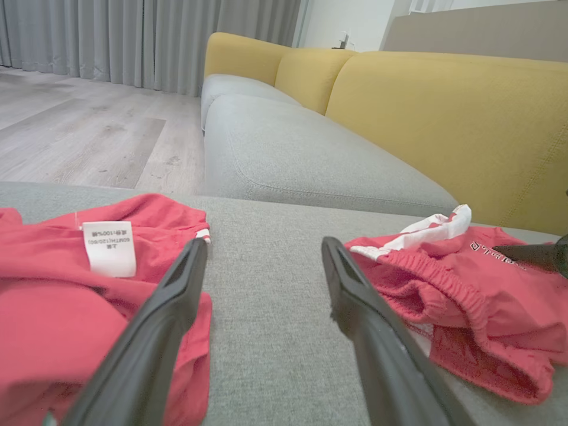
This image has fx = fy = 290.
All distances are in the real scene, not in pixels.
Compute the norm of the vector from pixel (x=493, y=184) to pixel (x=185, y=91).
3242 mm
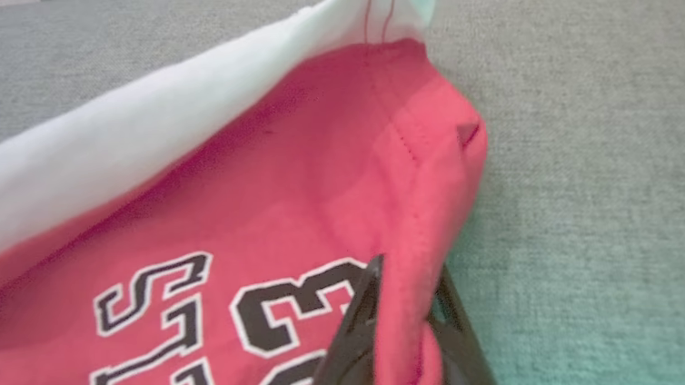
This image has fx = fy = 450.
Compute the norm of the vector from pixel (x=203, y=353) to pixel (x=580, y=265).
81 mm
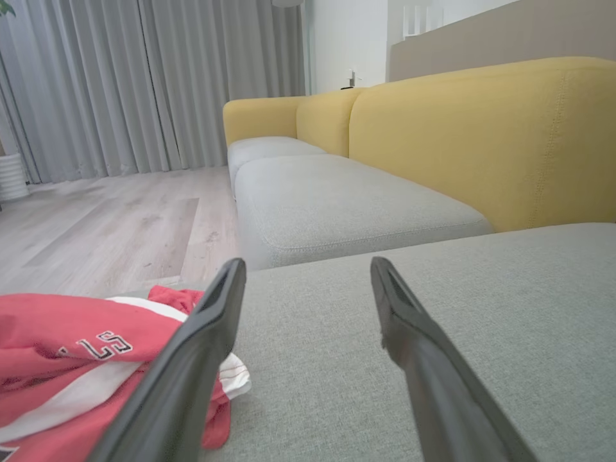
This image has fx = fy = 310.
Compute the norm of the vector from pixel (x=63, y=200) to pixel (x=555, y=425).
3079 mm
